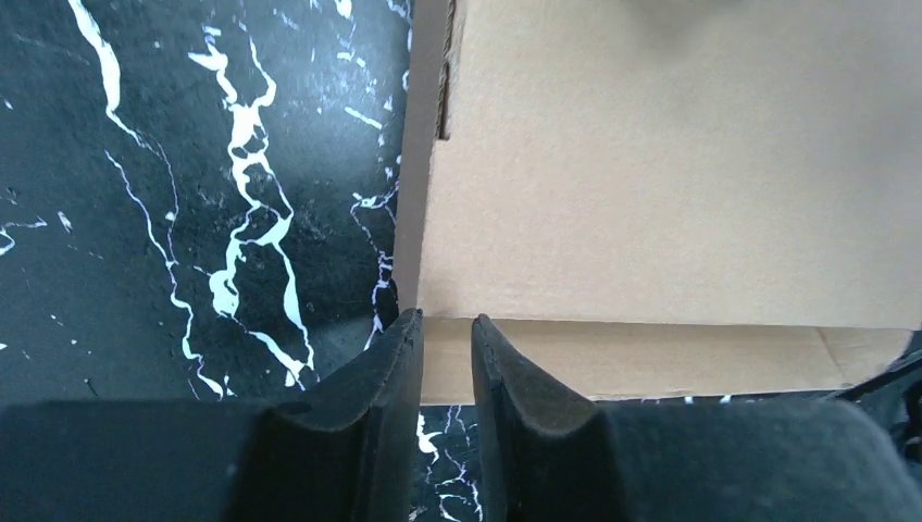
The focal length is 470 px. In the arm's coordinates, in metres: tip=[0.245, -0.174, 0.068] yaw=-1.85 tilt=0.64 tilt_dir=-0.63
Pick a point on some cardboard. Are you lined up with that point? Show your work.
Cardboard: at (670, 178)
Going straight down, the gripper lands at: (422, 283)
Error right in the picture ≈ 0.107 m
Error up in the picture ≈ 0.039 m
Picture right, in the arm's axes = (cos(yaw), sin(yaw)) = (cos(-1.85), sin(-1.85)) = (-0.276, -0.961)
Picture up, in the arm's axes = (-sin(yaw), cos(yaw)) = (0.961, -0.276)
Move = error right · picture right + error up · picture up = 0.107 · (-0.276, -0.961) + 0.039 · (0.961, -0.276) = (0.008, -0.114) m
Target = tip + move = (0.245, -0.174) + (0.008, -0.114) = (0.253, -0.288) m
Distance to move = √(0.008² + (-0.114)²) = 0.114 m
Lined up (within 0.02 m)? 0.114 ≥ 0.02, so no
